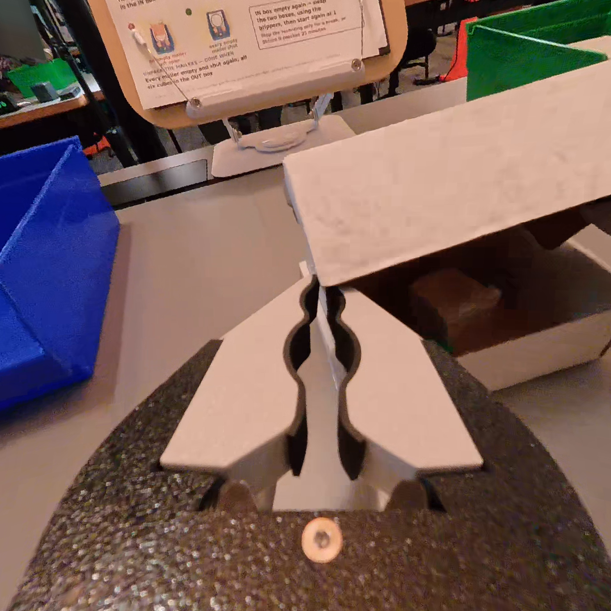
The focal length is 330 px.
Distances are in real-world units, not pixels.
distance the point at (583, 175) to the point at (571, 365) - 4.6 in
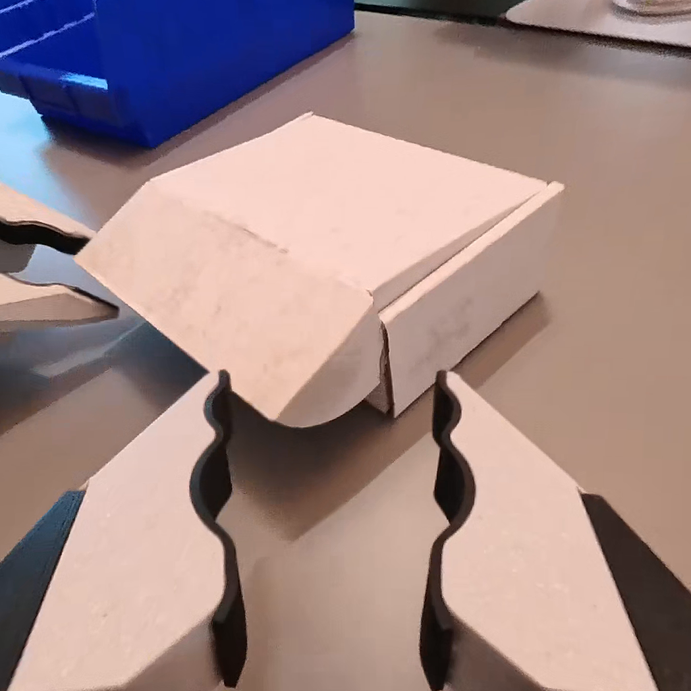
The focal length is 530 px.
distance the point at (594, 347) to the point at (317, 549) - 5.7 in
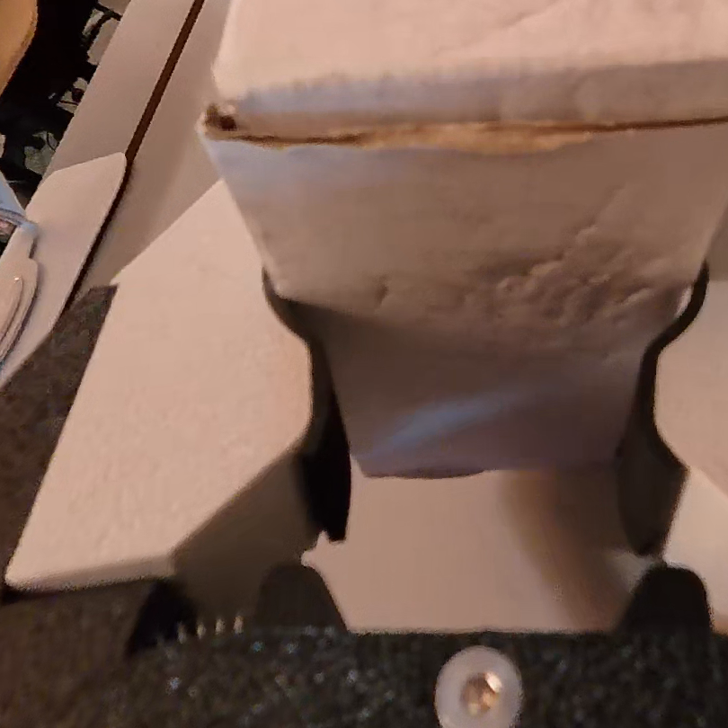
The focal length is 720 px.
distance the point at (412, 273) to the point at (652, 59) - 1.5 in
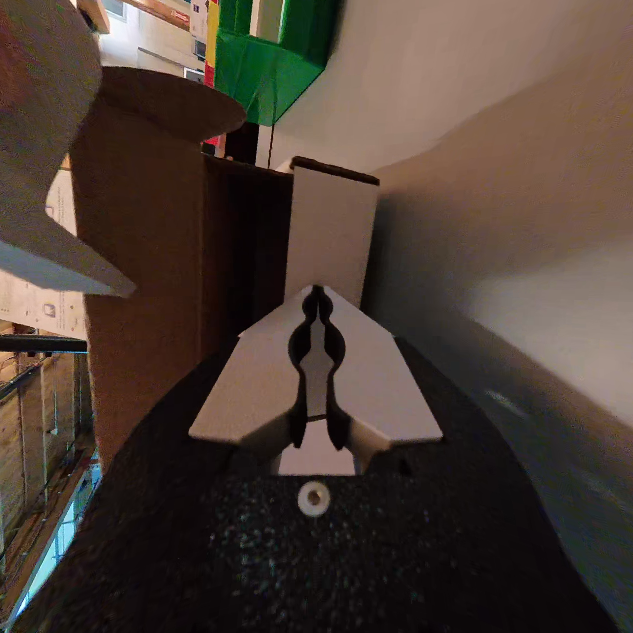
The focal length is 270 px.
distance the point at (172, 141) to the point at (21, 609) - 272.5 in
